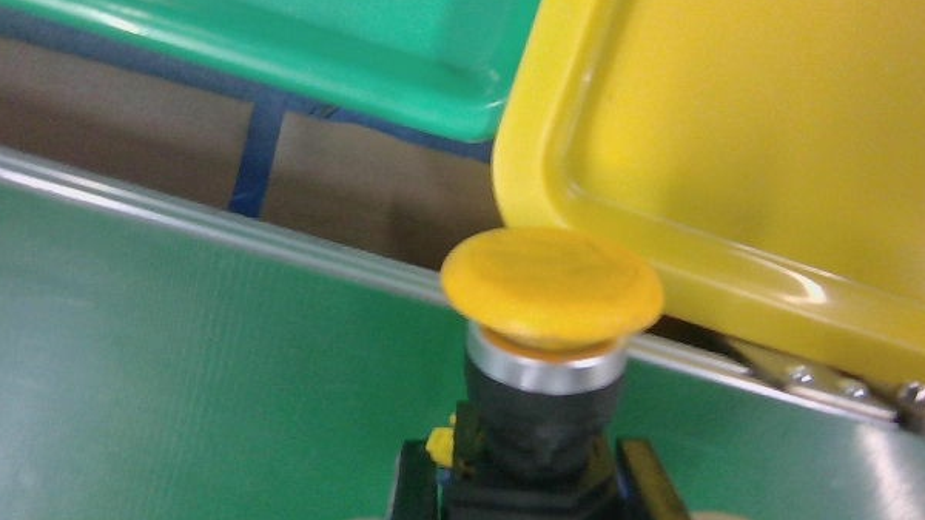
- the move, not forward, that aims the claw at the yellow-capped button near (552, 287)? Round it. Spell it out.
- right zero inches; up two inches
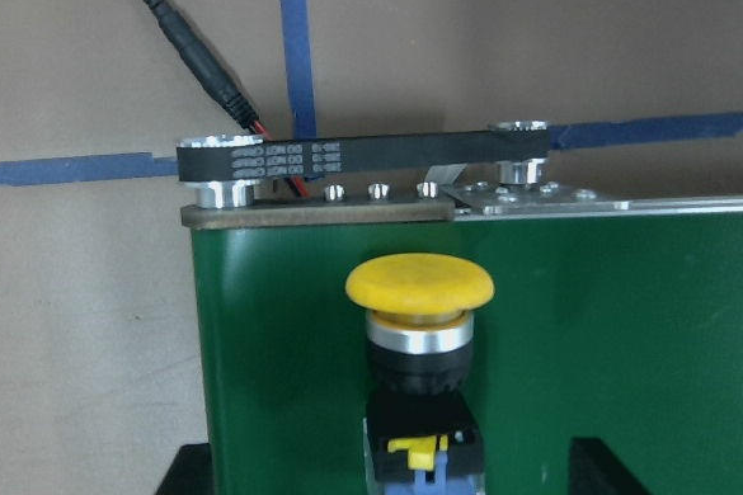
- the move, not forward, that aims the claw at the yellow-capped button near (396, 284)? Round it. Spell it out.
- right zero inches; up two inches
